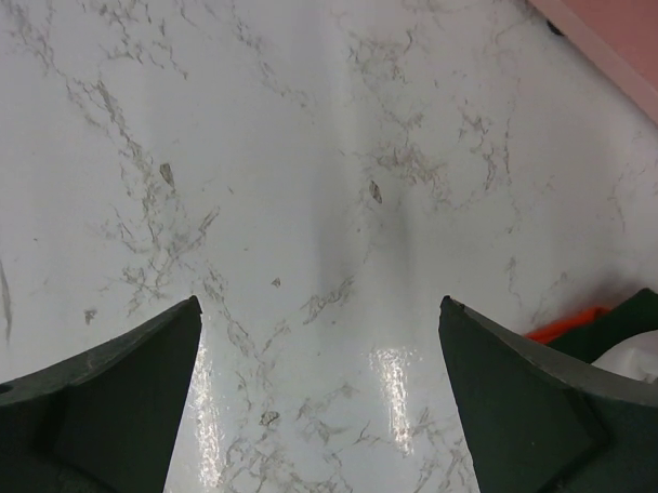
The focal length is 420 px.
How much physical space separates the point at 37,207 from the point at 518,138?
0.30 metres

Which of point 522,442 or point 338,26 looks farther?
point 338,26

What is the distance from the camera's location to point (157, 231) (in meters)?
0.26

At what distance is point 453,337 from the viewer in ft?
0.45

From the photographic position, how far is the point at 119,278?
25.8 centimetres

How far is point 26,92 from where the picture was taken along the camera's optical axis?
0.26 meters

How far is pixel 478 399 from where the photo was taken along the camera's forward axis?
0.11m

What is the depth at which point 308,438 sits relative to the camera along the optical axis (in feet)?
0.83

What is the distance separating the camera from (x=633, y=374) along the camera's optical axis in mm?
200

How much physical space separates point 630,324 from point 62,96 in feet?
1.17

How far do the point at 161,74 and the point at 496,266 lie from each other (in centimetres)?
23.6

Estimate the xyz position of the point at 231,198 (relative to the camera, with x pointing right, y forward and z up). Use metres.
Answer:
(-0.060, 0.258, 0.029)

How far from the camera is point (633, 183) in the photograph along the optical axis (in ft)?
0.82

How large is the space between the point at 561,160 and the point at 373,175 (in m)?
0.11

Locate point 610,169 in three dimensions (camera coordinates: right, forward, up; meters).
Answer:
(0.168, 0.252, 0.046)

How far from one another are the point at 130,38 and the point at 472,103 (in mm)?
216

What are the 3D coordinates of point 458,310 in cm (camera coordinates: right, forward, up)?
(4.0, 13.2, -2.0)

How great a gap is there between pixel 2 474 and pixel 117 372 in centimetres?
3.1

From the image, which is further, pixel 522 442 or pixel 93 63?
pixel 93 63

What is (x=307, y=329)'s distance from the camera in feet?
0.83
